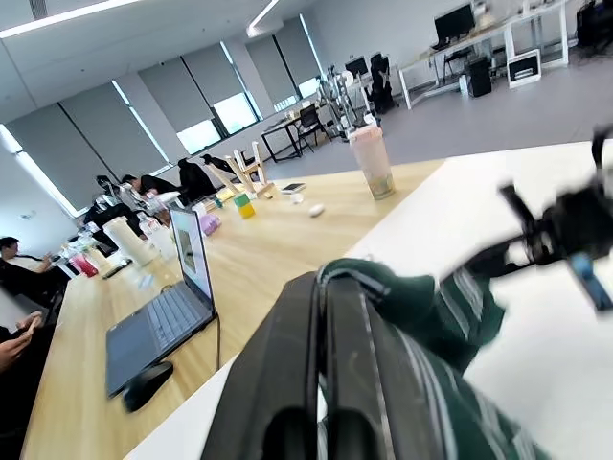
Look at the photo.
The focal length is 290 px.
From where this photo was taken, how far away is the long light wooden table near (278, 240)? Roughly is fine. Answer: about 81 centimetres
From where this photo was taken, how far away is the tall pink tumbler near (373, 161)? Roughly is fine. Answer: about 71 centimetres
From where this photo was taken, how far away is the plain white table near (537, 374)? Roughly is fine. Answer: about 28 centimetres
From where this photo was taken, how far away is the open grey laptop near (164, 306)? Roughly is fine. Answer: about 74 centimetres
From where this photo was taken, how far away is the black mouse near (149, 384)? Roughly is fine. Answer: about 51 centimetres
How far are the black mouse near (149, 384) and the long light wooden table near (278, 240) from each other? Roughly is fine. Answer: about 44 centimetres
